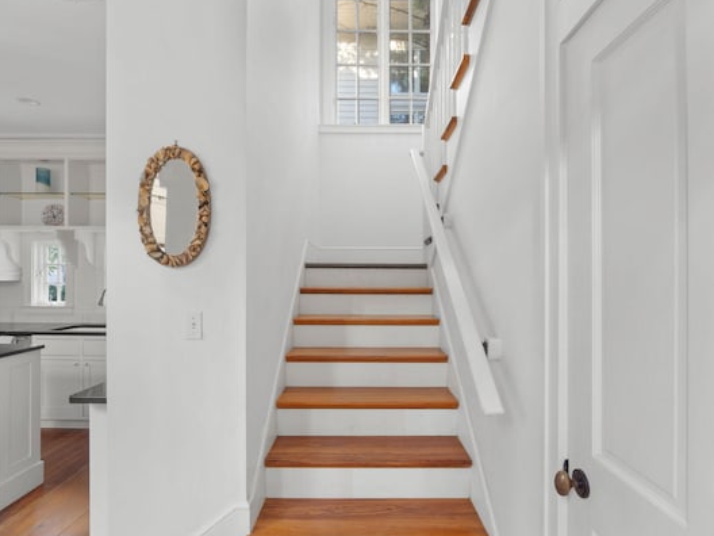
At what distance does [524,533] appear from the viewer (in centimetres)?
138

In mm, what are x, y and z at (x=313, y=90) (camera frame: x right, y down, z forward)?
(-348, -1409, 3899)

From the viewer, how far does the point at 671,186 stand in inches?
30.0

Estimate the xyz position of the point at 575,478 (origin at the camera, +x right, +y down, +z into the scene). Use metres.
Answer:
(0.48, 0.46, 1.06)

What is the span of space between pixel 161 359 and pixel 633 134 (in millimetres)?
1677

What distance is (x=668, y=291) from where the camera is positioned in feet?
2.52

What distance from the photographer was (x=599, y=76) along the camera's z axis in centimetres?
99

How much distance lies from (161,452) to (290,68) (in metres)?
2.11

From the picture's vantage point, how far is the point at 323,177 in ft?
13.9

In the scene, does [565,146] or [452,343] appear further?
[452,343]

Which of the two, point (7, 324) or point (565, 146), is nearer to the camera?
point (565, 146)

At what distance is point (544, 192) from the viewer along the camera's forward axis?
3.99ft

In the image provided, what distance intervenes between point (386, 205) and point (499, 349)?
108 inches

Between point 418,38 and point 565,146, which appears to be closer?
point 565,146

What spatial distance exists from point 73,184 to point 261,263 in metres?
3.76

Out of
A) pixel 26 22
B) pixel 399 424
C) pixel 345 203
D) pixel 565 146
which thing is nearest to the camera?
pixel 565 146

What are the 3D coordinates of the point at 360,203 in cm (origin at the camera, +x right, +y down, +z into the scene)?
(3, -55, 422)

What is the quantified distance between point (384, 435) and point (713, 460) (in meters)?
1.71

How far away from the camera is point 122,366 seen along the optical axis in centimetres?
186

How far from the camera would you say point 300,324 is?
2766 mm

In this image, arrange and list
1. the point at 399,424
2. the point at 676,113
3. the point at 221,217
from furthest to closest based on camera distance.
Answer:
the point at 399,424
the point at 221,217
the point at 676,113

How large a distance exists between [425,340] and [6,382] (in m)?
2.56

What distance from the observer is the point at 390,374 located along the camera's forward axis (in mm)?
2521
